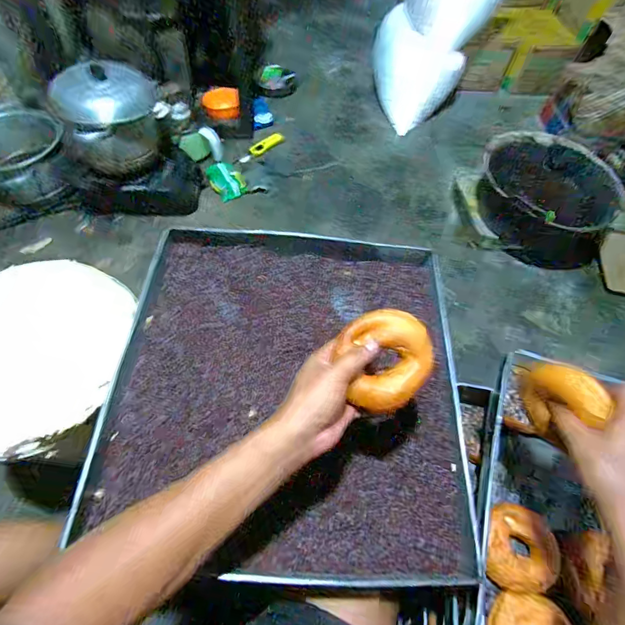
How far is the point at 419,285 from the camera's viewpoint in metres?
0.631

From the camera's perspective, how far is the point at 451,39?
5.397 feet

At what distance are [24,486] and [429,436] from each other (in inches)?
23.95

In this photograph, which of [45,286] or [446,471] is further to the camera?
[45,286]

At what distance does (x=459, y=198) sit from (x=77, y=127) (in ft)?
3.951

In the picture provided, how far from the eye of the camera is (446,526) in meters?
0.453

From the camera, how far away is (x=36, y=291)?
2.134ft

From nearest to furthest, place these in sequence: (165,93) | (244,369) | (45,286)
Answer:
(244,369)
(45,286)
(165,93)

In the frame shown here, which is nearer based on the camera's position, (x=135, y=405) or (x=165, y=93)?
(x=135, y=405)

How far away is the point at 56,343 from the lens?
0.686 meters

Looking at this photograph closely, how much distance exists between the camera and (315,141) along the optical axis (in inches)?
61.75

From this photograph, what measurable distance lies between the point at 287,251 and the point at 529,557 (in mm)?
554

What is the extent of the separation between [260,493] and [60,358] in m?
0.564

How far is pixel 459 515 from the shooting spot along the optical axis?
457 mm

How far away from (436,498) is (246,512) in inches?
10.44

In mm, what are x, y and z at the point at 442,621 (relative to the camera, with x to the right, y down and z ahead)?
(161, 382, 460)

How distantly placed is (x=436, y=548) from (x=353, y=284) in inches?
15.58

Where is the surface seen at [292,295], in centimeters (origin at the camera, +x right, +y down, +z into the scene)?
(-3.3, -2.9, 61.5)

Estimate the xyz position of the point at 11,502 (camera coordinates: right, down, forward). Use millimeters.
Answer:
(-448, 282, 553)

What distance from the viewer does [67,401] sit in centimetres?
69.7

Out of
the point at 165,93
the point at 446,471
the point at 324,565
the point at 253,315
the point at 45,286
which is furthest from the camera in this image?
the point at 165,93

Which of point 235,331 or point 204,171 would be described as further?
point 204,171

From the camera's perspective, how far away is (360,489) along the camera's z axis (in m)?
0.466
